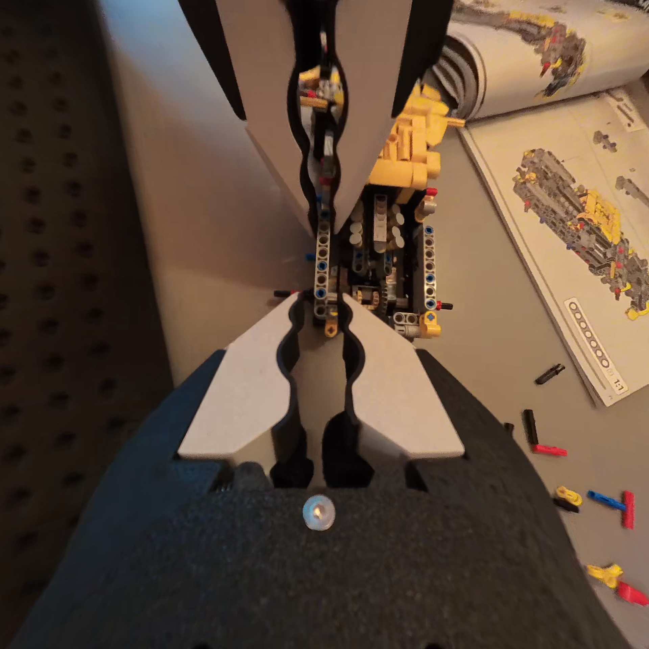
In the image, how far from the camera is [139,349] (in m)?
0.16

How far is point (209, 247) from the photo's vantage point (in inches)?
7.72

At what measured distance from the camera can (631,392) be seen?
20.8 centimetres

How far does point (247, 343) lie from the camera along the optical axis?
0.10 metres

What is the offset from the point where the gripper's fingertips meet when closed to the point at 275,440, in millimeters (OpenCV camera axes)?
(-12, 45, -83)

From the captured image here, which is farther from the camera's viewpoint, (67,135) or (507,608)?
(67,135)

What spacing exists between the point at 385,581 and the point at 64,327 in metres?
0.20

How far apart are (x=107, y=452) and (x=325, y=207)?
0.18 metres

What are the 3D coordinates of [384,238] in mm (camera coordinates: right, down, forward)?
(36, -51, 162)

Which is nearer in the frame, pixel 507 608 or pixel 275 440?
pixel 507 608

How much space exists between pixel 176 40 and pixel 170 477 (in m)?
0.33

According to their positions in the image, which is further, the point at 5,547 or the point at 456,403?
the point at 5,547

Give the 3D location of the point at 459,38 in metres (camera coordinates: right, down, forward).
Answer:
(0.107, -0.226, 0.215)

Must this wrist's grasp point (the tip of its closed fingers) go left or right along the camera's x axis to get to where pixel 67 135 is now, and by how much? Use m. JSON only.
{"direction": "left", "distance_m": 0.168}

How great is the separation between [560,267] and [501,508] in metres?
0.25

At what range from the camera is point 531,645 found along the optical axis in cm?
3.6

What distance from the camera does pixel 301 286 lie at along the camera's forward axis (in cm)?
19.9

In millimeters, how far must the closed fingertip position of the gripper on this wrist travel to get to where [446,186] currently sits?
164

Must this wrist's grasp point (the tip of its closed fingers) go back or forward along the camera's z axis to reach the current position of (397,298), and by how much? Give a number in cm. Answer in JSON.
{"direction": "forward", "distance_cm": 3.2}

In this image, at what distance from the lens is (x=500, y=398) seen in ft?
0.66

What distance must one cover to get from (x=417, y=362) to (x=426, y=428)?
25 millimetres

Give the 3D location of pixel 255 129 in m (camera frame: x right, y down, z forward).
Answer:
(-0.029, -0.083, 0.116)

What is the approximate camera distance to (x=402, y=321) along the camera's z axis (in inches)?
6.54

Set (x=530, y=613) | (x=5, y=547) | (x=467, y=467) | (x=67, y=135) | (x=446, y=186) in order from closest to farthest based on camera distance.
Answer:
(x=530, y=613) → (x=467, y=467) → (x=5, y=547) → (x=67, y=135) → (x=446, y=186)

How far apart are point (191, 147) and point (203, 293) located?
0.12 m

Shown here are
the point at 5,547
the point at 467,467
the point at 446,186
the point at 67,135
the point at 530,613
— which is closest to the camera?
the point at 530,613

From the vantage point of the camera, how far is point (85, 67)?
0.19 meters
